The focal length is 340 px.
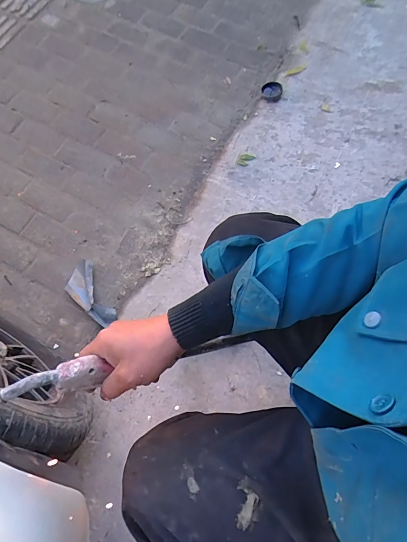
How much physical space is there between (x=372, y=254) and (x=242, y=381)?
0.590 m

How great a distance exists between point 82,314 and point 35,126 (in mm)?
743

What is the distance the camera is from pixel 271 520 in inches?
16.52

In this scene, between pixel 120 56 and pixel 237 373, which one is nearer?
pixel 237 373

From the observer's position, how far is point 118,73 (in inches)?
51.08

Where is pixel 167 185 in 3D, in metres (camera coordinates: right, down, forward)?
(-0.121, -0.285, 1.139)

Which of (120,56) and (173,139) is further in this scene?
(120,56)

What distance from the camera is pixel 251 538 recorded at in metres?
0.418

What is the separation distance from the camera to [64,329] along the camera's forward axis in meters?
0.995

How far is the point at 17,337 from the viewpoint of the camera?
892mm

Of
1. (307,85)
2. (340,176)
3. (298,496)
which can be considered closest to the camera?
(298,496)

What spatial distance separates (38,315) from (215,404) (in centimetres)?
57.6

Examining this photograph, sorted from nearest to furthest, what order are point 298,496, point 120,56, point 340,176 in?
point 298,496 < point 340,176 < point 120,56

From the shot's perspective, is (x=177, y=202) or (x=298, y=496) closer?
(x=298, y=496)

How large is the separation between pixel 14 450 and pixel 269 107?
119.0 centimetres

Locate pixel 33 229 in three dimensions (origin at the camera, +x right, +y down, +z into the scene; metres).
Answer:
(-0.549, -0.135, 1.100)

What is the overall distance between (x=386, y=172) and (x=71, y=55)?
124.5cm

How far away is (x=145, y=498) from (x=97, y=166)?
103.3cm

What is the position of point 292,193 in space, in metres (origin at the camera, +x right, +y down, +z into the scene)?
(0.276, -0.239, 1.052)

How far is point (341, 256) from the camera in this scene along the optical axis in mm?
363

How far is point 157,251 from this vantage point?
41.90 inches

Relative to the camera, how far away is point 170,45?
134.1 centimetres

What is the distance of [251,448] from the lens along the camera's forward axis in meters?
0.464
